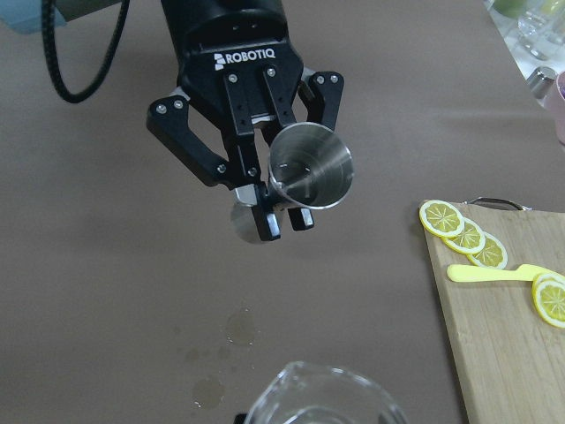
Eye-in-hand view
[INFO] closer to camera (pixel column 232, row 179 vs pixel column 328, row 240): pixel column 232, row 179
[INFO] pixel column 448, row 382 distance from lens (cm): 43.8
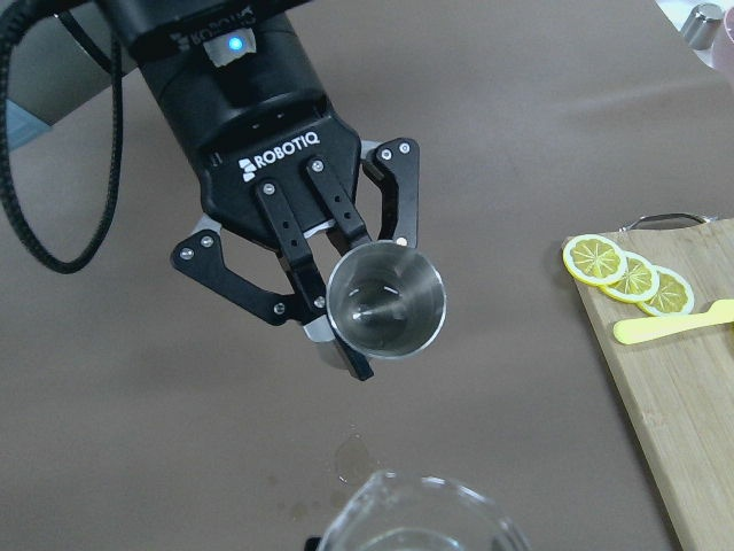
[INFO] closer to camera (pixel column 20, row 489 vs pixel column 296, row 114): pixel column 296, row 114
[INFO] pixel column 584, row 233 distance from lens (cm): 54.9
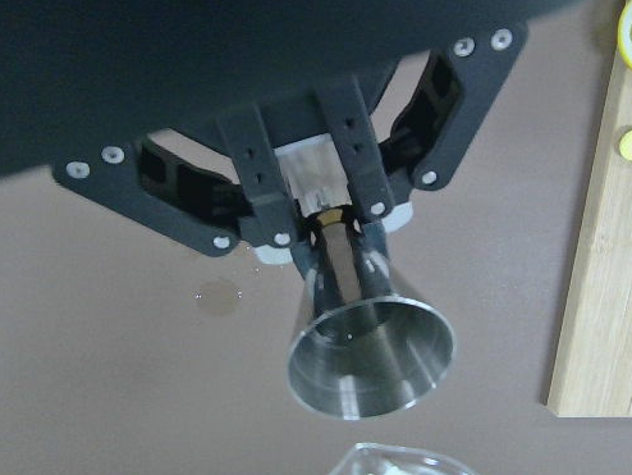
[INFO] closer to camera (pixel column 170, row 136 vs pixel column 105, row 95): pixel column 105, row 95
[INFO] pixel column 207, row 133 distance from lens (cm): 16.6
